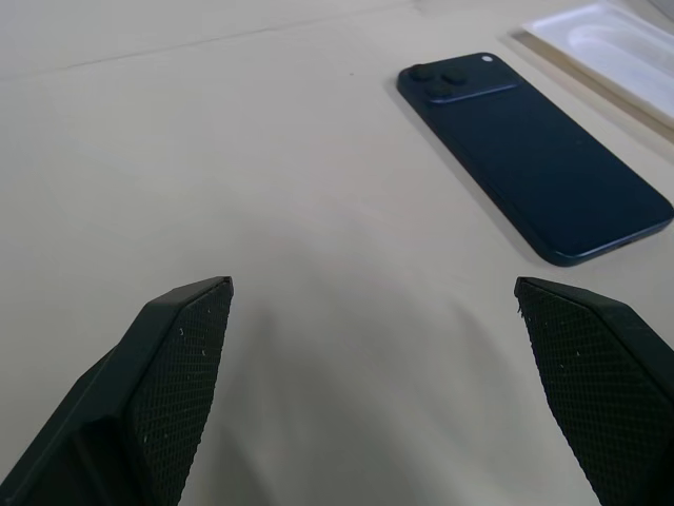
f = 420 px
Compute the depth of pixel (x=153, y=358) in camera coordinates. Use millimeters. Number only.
62

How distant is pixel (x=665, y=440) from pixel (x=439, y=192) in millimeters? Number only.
153

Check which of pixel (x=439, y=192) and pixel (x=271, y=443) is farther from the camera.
pixel (x=439, y=192)

